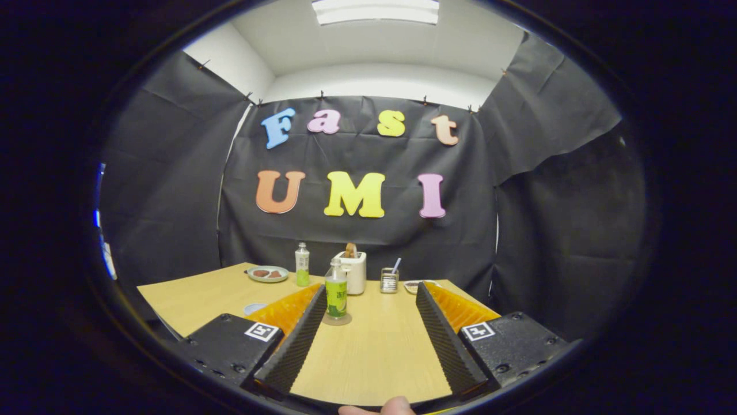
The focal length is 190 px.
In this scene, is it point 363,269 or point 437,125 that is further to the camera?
point 437,125

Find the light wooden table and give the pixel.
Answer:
(374, 357)

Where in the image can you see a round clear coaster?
(337, 321)

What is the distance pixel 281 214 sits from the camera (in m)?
0.975

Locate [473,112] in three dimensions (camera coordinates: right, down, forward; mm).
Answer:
(786, -894, 1105)

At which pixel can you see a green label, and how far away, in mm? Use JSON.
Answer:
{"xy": [335, 295], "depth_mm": 463}

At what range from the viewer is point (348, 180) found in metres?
1.050

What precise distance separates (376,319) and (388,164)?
926 mm

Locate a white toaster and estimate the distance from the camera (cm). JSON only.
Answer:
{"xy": [353, 271], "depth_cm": 70.4}

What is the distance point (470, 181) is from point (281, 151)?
1226 mm

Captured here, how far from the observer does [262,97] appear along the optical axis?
1.157 metres

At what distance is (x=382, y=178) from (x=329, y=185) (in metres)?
0.311

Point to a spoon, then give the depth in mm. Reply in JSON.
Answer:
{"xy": [397, 263], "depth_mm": 831}

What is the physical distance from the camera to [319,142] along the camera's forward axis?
1.072 metres

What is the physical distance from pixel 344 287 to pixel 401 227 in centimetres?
58.8

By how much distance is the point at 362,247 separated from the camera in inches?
38.66

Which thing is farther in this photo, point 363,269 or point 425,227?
point 425,227

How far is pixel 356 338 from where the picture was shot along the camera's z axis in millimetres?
359

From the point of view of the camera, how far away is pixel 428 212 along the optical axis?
1020mm

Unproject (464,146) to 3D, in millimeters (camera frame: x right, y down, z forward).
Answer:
(607, -492, 1058)

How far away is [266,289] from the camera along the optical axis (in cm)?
59.1

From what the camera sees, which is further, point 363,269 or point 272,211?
point 272,211
